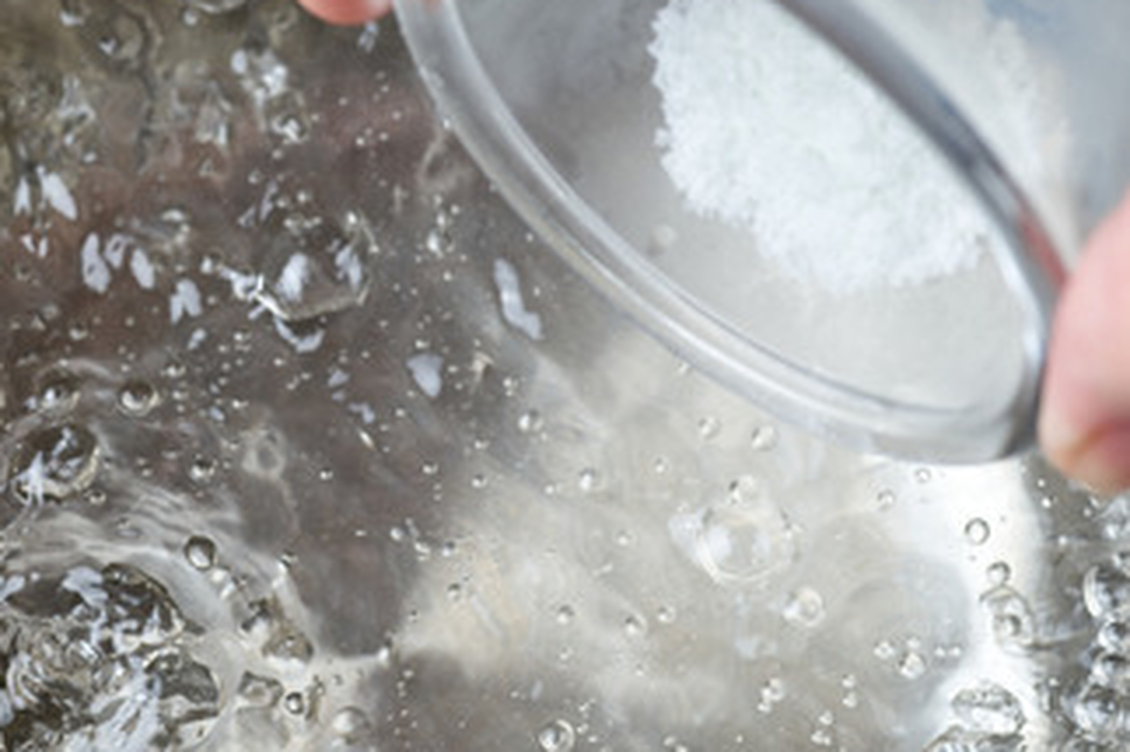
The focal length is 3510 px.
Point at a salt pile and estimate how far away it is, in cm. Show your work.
Position in the image: (799, 148)
Edge pixels: (659, 15), (939, 278)
Apparent size = sqrt((939 - 659)^2 + (278 - 15)^2) = 384 px
Real size: about 2.8 cm
Depth = focal length * real size / apparent size = 3510 * 2.8 / 384 = 25.6 cm
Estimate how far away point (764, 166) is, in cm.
25.9
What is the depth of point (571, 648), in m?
0.298
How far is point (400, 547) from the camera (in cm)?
30.2
